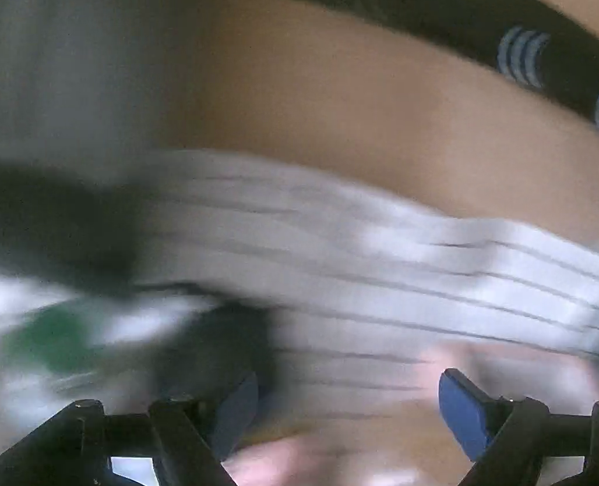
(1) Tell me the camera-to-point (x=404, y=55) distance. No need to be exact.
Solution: 0.34m
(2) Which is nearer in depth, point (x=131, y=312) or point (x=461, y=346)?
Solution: Point (x=131, y=312)
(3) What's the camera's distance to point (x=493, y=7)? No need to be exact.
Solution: 0.31m
